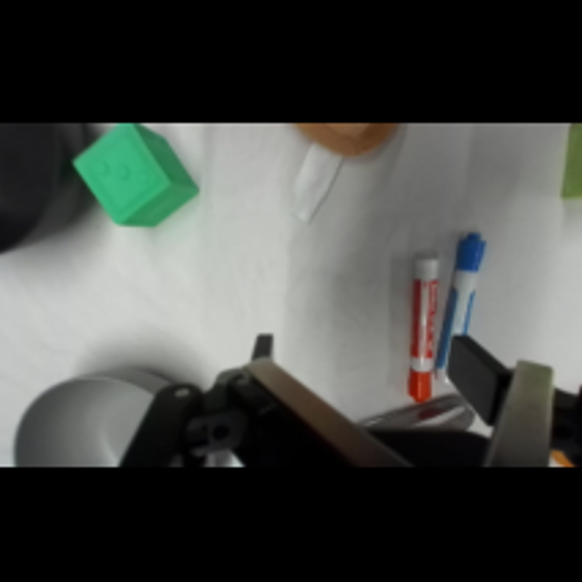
I need to know which of pixel x=225, y=364 and the red pen is farther from the camera.
Farther: pixel x=225, y=364

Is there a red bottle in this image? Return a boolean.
false

Find a green cube and give the pixel.
x=132, y=173

what is distance of pixel x=140, y=198 to the camera
I'd say 246 mm.

